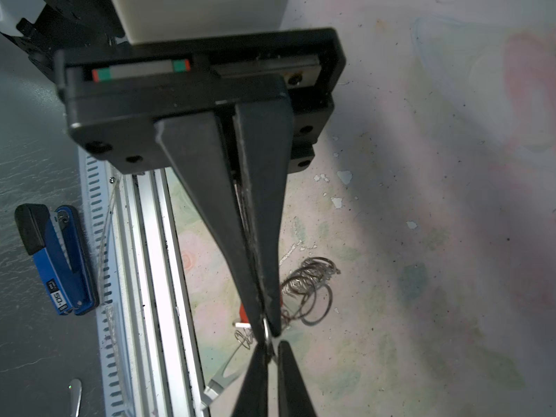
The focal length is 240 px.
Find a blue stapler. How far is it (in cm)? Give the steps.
Location: (67, 280)
Endpoints: (43, 205), (72, 310)
Size in the image = √((72 - 43)² + (310 - 205)²) = 109 px
Real size ≈ 14.6 cm
Distance from the camera = focal length · real size / size in the image = 240 · 14.6 / 109 = 32.1 cm
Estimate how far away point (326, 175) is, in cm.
32.7
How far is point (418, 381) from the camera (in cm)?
26.7
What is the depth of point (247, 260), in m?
0.09
